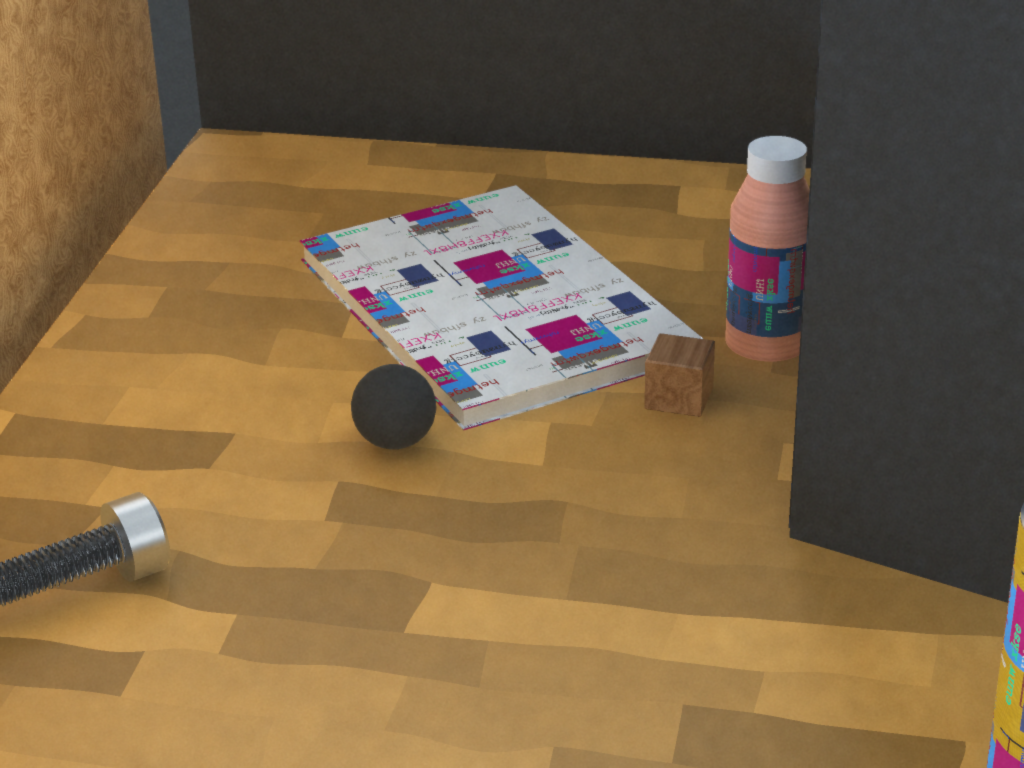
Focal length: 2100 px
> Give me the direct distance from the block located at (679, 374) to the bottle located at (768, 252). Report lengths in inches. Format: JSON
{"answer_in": 3.2}
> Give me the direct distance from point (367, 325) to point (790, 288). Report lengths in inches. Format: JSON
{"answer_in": 9.2}
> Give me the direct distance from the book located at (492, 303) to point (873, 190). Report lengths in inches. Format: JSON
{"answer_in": 12.8}
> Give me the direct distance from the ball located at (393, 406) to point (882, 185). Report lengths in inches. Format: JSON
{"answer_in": 11.0}
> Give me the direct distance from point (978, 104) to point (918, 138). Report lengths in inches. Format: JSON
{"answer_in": 1.2}
